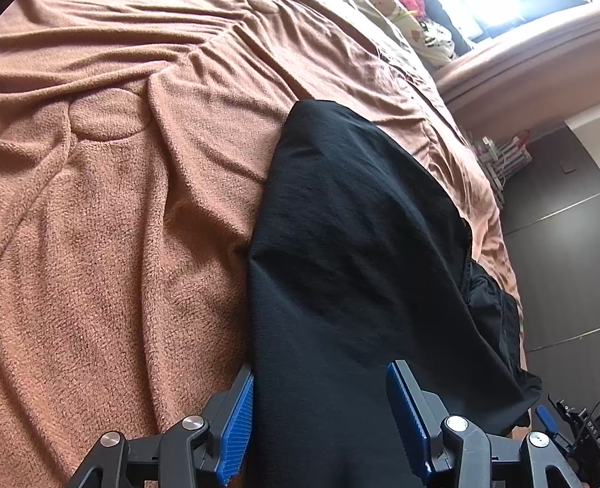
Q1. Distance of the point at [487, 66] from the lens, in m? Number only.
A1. 1.065

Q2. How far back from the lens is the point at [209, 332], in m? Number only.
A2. 0.116

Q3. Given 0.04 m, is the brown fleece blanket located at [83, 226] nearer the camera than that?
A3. nope

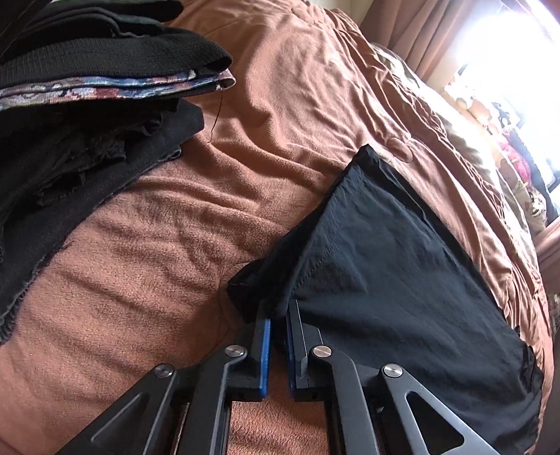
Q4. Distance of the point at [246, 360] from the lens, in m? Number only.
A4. 0.069

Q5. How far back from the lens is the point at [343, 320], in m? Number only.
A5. 0.131

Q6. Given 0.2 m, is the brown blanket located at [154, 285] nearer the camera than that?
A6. yep

